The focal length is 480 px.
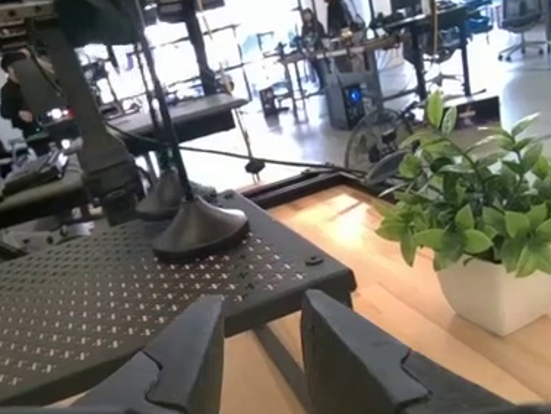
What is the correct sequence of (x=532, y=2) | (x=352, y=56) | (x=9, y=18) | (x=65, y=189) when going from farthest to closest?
1. (x=532, y=2)
2. (x=352, y=56)
3. (x=65, y=189)
4. (x=9, y=18)

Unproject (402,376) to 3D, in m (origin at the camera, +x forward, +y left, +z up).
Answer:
(0.066, -0.017, -0.023)

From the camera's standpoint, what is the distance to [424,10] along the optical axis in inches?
157.17

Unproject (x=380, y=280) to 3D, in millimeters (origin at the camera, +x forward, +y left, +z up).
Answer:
(495, -106, -76)

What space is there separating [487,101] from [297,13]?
1884mm

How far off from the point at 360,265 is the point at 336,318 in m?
0.457

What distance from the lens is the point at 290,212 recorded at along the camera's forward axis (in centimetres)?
74.7

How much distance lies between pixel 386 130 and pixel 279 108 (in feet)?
6.064

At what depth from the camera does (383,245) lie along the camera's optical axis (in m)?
0.570

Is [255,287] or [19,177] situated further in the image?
[19,177]

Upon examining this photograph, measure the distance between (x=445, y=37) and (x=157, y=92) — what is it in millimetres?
4314

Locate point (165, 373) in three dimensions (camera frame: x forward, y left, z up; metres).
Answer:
(0.064, 0.015, -0.023)

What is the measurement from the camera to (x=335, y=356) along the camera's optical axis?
80 millimetres

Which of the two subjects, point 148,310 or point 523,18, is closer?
point 148,310

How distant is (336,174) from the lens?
0.829m

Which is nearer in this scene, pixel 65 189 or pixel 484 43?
pixel 65 189

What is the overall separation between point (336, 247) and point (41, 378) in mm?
429

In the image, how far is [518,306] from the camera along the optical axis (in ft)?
1.195

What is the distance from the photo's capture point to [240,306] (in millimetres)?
225

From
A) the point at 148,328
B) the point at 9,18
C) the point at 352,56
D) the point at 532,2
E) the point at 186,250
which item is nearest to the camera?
the point at 148,328

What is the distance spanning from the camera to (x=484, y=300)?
367mm

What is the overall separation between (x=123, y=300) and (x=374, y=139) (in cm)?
290.3

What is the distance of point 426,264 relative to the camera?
50.8 centimetres
